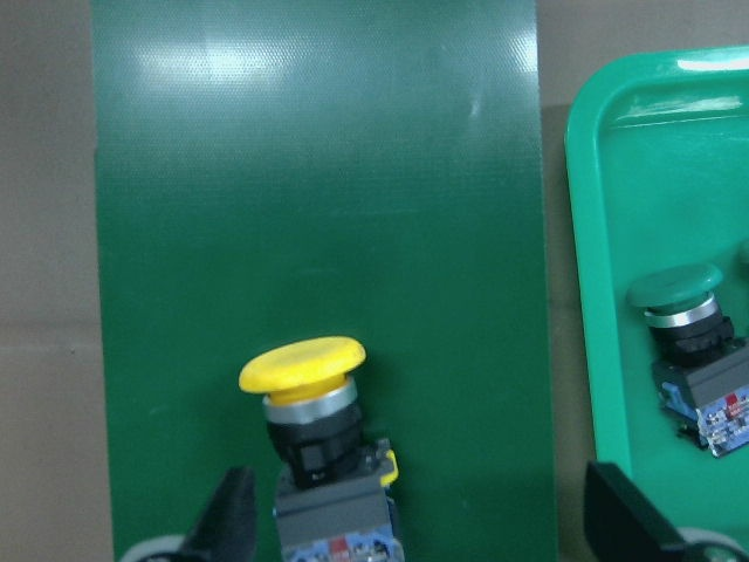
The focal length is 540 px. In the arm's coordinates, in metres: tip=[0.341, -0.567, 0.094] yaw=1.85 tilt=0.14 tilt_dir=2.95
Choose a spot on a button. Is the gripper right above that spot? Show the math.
Button: pixel (307, 392)
Spot straight below the gripper: (409, 458)
Error right in the image ≈ -0.032 m
Error up in the image ≈ 0.027 m
Image right, in the arm's axes = (cos(yaw), sin(yaw)) = (cos(1.85), sin(1.85)) = (-0.276, 0.961)
Image up, in the arm's axes = (-sin(yaw), cos(yaw)) = (-0.961, -0.276)
Move = error right * image right + error up * image up = -0.032 * (-0.276, 0.961) + 0.027 * (-0.961, -0.276) = (-0.017, -0.038) m
New position = tip + move = (0.341, -0.567) + (-0.017, -0.038) = (0.324, -0.605) m
Distance to move = sqrt((-0.017)^2 + (-0.038)^2) = 0.042 m
Lined up (within 0.02 m)? 0.042 >= 0.02, so no
